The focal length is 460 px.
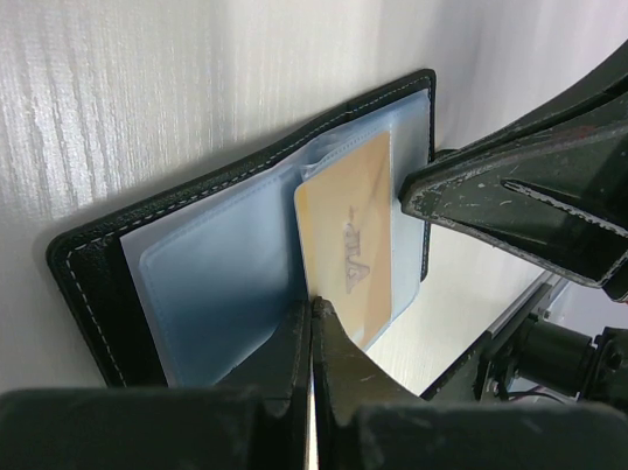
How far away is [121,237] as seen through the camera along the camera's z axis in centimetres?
9.9

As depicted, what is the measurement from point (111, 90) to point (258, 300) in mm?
68

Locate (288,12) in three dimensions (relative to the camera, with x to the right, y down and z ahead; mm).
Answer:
(-7, -60, 125)

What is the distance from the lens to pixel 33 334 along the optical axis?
0.309 ft

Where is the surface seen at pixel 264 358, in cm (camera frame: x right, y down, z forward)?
(-1.0, 2.6, 9.3)

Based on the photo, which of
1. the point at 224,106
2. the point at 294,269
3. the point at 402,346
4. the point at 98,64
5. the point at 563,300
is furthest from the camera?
the point at 563,300

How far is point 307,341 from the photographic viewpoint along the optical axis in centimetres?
10.6

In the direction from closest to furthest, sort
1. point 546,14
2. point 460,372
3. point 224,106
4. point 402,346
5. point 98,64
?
point 98,64 < point 224,106 < point 402,346 < point 546,14 < point 460,372

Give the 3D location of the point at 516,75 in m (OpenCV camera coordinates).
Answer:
(0.120, -0.095, 0.273)

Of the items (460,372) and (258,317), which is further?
(460,372)

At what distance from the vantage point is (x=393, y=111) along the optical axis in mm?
167

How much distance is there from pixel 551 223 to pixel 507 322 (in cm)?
28.3

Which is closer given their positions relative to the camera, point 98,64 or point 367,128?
point 98,64

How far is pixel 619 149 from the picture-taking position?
157 millimetres

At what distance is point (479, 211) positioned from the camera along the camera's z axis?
17.2 centimetres

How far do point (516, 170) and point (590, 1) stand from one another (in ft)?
0.93

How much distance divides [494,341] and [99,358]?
14.59 inches

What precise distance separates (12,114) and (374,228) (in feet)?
0.38

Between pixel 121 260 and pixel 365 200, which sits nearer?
pixel 121 260

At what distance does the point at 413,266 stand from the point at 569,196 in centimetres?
6.7

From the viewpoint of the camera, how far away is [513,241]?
0.574 ft

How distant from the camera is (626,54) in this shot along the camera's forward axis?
0.522 feet

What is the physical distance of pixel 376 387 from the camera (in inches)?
3.11
